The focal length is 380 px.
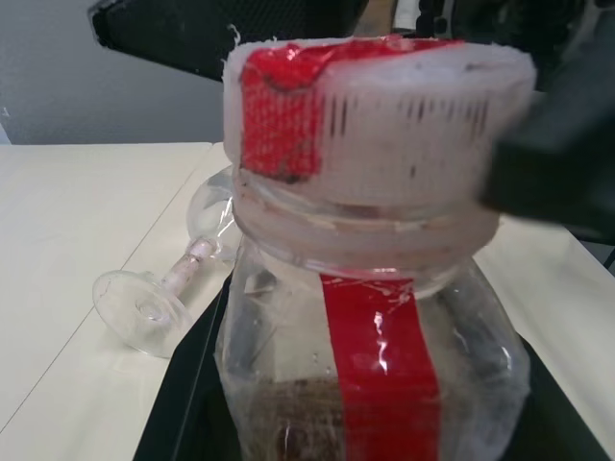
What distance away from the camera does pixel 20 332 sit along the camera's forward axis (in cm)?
26.3

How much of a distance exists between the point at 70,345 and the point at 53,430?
6.2 centimetres

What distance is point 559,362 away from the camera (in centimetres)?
22.2

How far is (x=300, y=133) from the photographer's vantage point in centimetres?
6.2

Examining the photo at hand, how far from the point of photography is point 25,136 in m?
0.679

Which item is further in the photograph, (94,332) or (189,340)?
(94,332)

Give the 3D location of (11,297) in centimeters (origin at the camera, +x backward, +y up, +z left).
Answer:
(-29.5, -5.2, 23.4)

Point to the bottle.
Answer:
[370, 361]

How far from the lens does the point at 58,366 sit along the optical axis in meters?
0.238

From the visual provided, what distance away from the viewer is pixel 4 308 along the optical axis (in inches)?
11.16

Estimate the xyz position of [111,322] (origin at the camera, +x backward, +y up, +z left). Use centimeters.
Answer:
(-25.8, -6.2, 13.5)

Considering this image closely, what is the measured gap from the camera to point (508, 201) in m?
0.061

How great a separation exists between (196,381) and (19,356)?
0.849 feet

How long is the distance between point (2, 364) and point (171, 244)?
146 millimetres

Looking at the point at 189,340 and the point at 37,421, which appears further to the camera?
the point at 37,421

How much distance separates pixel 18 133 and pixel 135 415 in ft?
2.269

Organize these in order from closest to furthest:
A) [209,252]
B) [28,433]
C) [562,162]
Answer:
[562,162], [28,433], [209,252]

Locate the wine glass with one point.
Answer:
(173, 287)

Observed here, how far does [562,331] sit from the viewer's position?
0.790 ft
